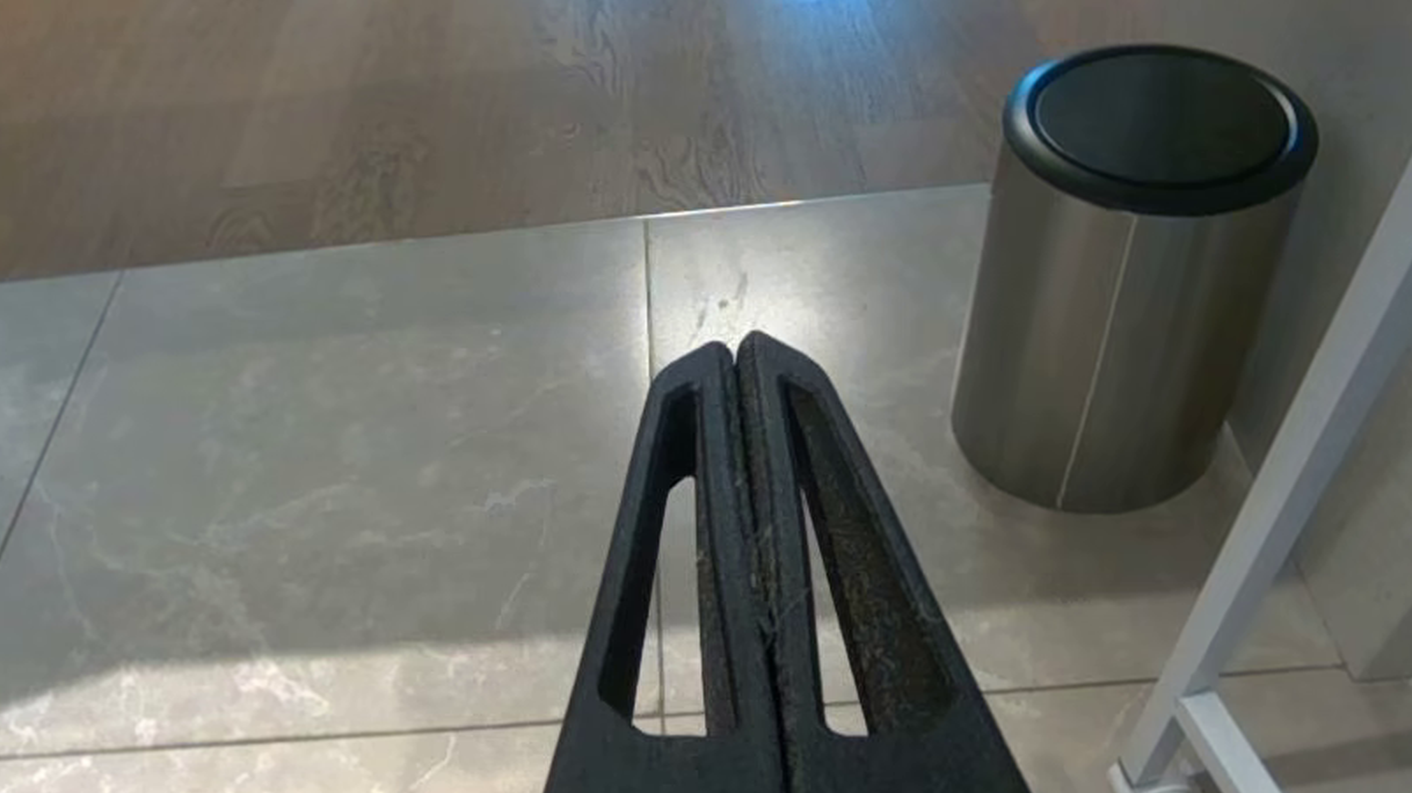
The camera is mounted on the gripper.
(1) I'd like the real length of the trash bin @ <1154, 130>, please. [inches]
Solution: 14.3 inches
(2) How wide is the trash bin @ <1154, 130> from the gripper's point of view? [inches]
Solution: 8.0 inches
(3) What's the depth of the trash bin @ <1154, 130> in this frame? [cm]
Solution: 77.6 centimetres
